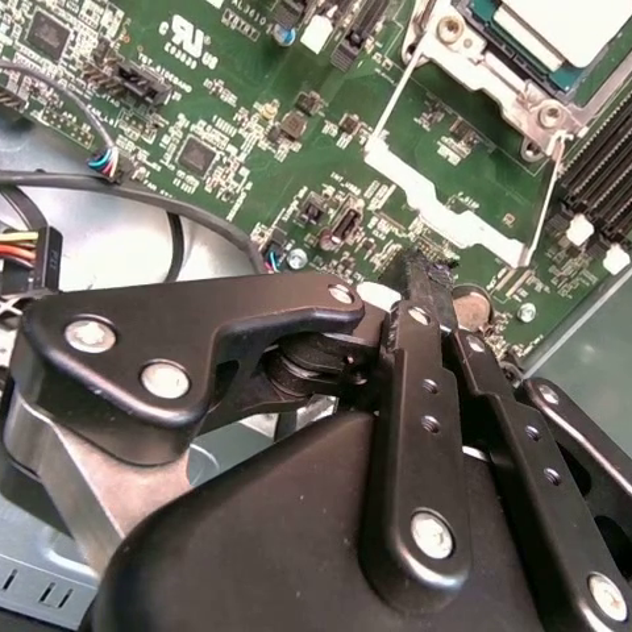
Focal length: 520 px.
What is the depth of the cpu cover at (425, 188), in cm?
21.3
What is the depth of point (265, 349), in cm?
10.0
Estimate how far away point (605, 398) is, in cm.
19.1
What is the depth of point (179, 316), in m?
0.082
